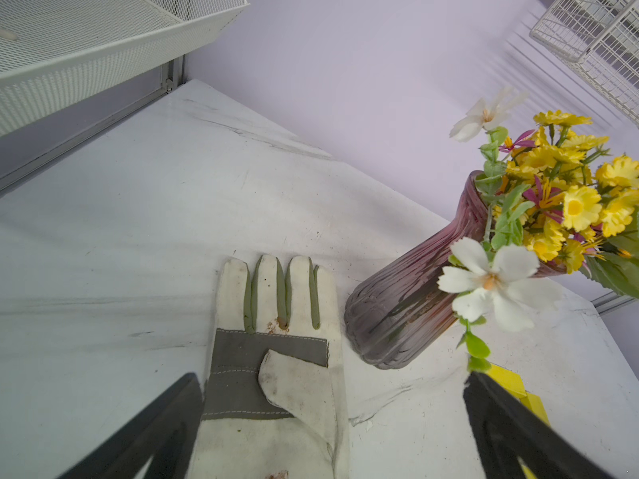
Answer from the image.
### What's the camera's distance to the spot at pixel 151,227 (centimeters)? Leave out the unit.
31.5

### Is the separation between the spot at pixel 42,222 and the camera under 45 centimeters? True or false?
true

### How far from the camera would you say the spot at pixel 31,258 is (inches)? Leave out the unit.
10.0

